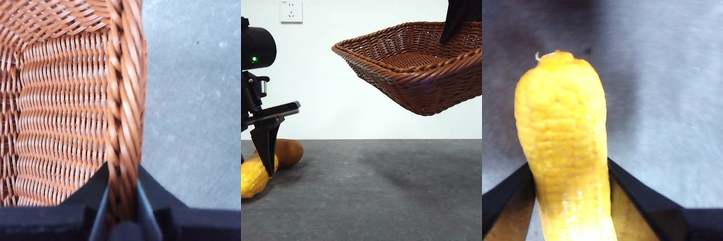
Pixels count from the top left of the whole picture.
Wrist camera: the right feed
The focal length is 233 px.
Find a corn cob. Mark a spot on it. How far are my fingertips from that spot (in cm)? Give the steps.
Where the fingertips would meet: pixel (570, 165), depth ~ 13.3 cm
Corn cob: pixel (561, 133), depth ~ 9.5 cm
Forward = object depth - fingertip depth = 9.5 - 13.3 = -3.8 cm
Right of the fingertips ~ -0.4 cm
Down from the fingertips ~ -2.1 cm
Distance = sqrt(forward**2 + right**2 + down**2) = sqrt((-3.8)**2 + (-0.4)**2 + (-2.1)**2) = 4.4 cm
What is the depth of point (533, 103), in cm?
9.4
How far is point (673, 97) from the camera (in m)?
0.163
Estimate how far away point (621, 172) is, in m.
0.104
